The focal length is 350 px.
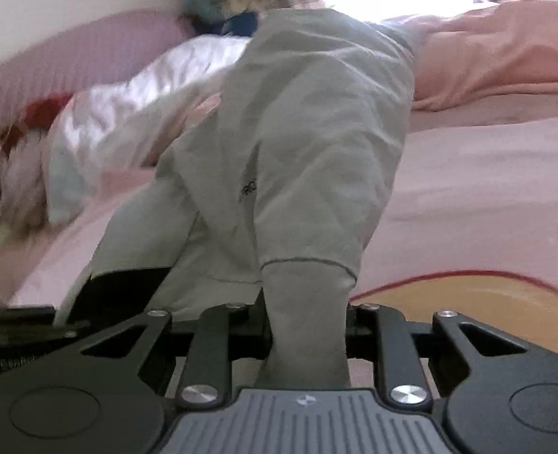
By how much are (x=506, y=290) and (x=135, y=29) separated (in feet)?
6.431

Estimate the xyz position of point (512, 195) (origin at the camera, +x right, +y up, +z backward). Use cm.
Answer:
(22.0, 2.8, -28.6)

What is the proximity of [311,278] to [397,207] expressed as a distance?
26.2cm

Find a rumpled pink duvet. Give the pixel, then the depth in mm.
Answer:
[542, 40], 500 mm

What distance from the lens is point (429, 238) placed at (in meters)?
0.292

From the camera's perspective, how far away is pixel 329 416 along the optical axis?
0.054m

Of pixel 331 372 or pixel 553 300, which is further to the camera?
pixel 553 300

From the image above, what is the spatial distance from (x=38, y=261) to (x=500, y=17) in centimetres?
110.1

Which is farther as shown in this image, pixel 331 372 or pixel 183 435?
pixel 331 372

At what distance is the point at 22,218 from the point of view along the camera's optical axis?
2.616 feet

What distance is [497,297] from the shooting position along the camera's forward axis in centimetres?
22.4

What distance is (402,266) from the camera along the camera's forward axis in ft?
0.927

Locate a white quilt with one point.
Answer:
(127, 102)

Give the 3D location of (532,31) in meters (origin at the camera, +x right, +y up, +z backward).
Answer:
(0.525, 0.404, -0.521)

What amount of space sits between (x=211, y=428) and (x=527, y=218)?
0.306 m

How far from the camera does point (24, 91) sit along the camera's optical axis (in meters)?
1.070

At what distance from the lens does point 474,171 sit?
0.345 meters

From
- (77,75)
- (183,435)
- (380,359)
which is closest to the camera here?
(183,435)

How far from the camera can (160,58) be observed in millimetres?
1386

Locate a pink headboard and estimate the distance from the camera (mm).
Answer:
(41, 49), 1151 mm
